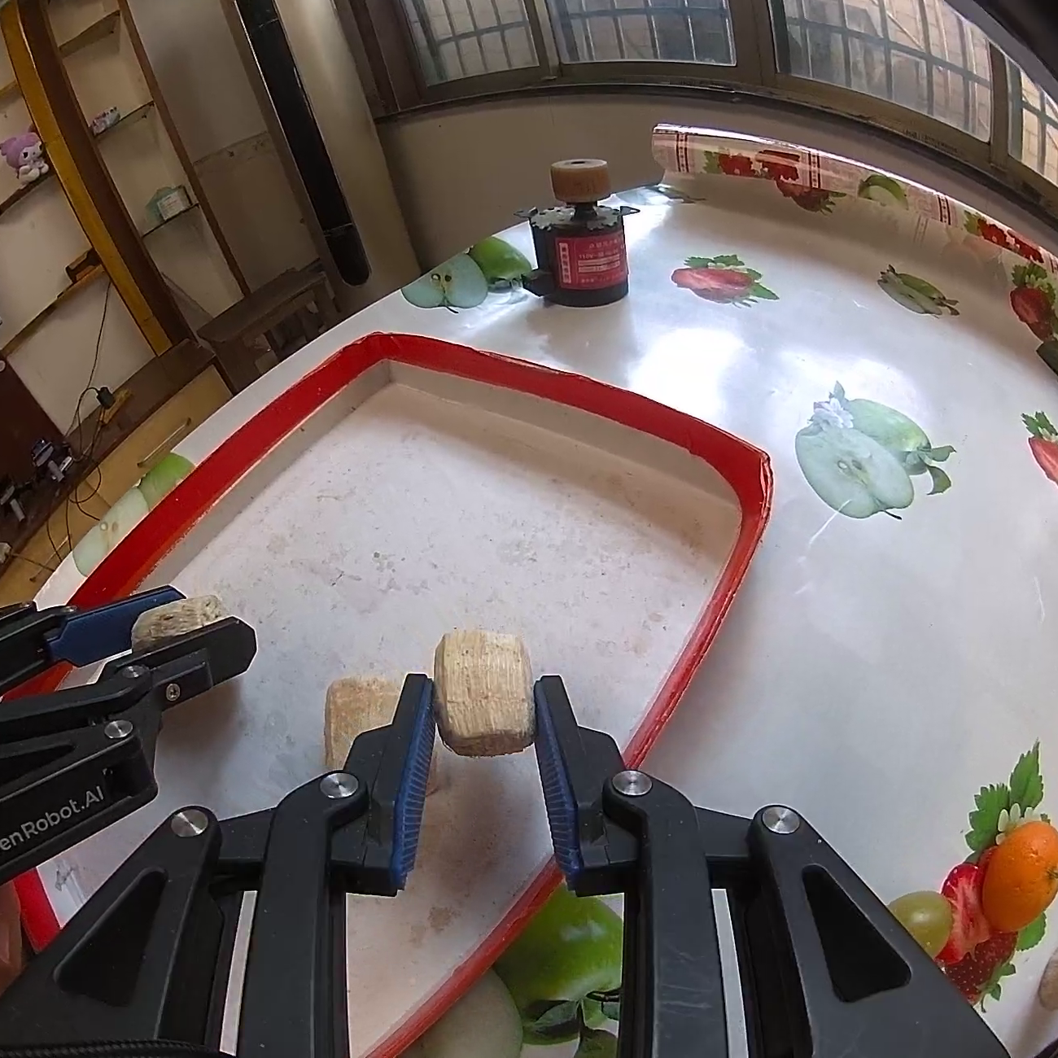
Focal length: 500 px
Query: Quick one: the beige chunk seen at 482,670 narrower than 2 in? Answer yes or no.
Result: Yes
Query: Does the beige chunk seen at 482,670 appear to the left or to the right of the pale sugarcane chunk seen at 188,615 in the frame?
Result: right
